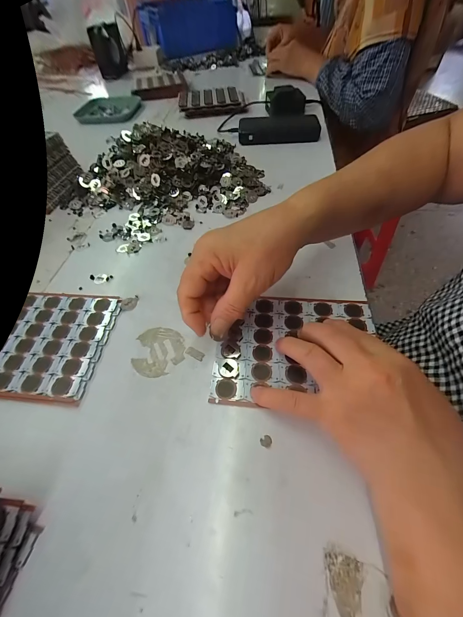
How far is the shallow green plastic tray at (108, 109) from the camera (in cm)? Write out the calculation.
Edges: (74, 113), (140, 107)
Physical size ≈ 16.7 cm
Size in pixels = √((140 − 74)² + (113 − 107)²) = 66 px
Focal length ≈ 250 px
Distance = focal length × physical size / size in pixels = 250 × 16.7 / 66 = 63.3 cm
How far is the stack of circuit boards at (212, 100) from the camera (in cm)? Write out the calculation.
Edges: (178, 104), (244, 99)
Physical size ≈ 16.0 cm
Size in pixels = √((244 − 178)² + (104 − 99)²) = 66 px
Distance = focal length × physical size / size in pixels = 250 × 16.0 / 66 = 60.6 cm
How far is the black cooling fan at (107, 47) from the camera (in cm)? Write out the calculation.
Edges: (100, 23), (118, 79)
Physical size ≈ 17.7 cm
Size in pixels = √((118 − 100)² + (79 − 23)²) = 59 px
Distance = focal length × physical size / size in pixels = 250 × 17.7 / 59 = 75.0 cm
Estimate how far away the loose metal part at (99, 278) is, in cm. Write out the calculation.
Edges: (89, 279), (112, 277)
Physical size ≈ 2.8 cm
Size in pixels = √((112 − 89)² + (279 − 277)²) = 23 px
Distance = focal length × physical size / size in pixels = 250 × 2.8 / 23 = 30.4 cm
